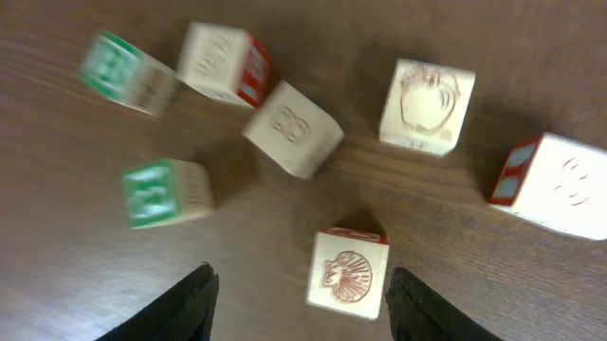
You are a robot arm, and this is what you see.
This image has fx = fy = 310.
- Pixel (127, 25) vs pixel (268, 51), which is nearer the lens?
[a] pixel (268, 51)
[b] pixel (127, 25)
- a
- What's the distance from my viewpoint to pixel (105, 157)?
[a] 13 centimeters
[b] 48 centimeters
[c] 20 centimeters
[d] 31 centimeters
- c
- What distance is pixel (89, 132) from the camera at?
[a] 33 centimeters
[b] 21 centimeters
[c] 52 centimeters
- b
- how far between pixel (392, 87) and pixel (89, 132)
[a] 5 centimeters
[b] 38 centimeters
[c] 10 centimeters
[d] 20 centimeters
- d
- does pixel (392, 87) sit closer to the lens than pixel (124, 234) does
[a] Yes
[b] No
- a
- From the camera, how far is pixel (523, 319)?
[a] 14 centimeters
[b] 29 centimeters
- a
- If you measured straight from pixel (523, 319) to pixel (105, 157) with a ruler, what would you get?
[a] 16 centimeters
[b] 25 centimeters
- b
